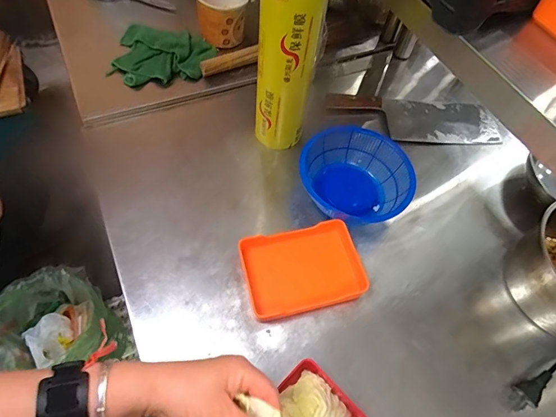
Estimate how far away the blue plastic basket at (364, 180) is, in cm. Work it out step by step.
Opposite edges: (299, 175), (415, 175)
Actual size ~ 19.3 cm
Size in pixels = 415 - 299 = 116 px
Focal length ~ 360 px
Distance = focal length * actual size / size in pixels = 360 * 19.3 / 116 = 59.9 cm
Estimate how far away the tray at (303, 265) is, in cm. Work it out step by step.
Opposite edges: (245, 282), (358, 255)
Actual size ~ 17.0 cm
Size in pixels = sqrt((358 - 245)**2 + (282 - 255)**2) = 116 px
Distance = focal length * actual size / size in pixels = 360 * 17.0 / 116 = 52.8 cm
